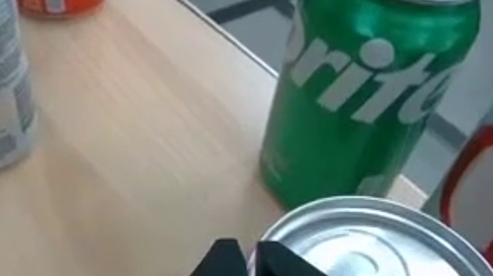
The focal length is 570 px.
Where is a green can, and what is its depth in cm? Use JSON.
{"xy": [386, 30], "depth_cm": 18.6}
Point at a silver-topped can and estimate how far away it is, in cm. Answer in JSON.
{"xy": [389, 254], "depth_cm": 12.4}
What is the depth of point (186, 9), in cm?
37.3
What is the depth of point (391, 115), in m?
0.208
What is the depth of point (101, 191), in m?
0.271
